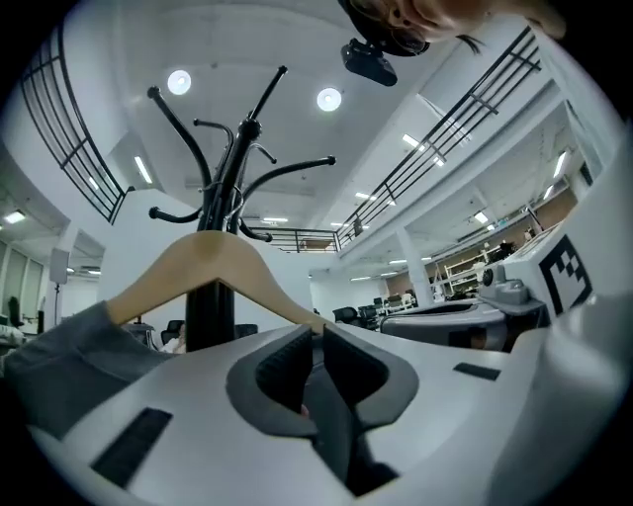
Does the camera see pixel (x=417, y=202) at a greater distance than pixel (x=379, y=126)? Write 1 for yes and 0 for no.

0

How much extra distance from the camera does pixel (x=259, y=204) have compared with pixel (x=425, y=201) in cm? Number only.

344

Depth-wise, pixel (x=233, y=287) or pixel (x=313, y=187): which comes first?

pixel (x=233, y=287)

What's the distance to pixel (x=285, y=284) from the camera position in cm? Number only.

248

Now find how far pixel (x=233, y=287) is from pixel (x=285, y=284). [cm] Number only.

247

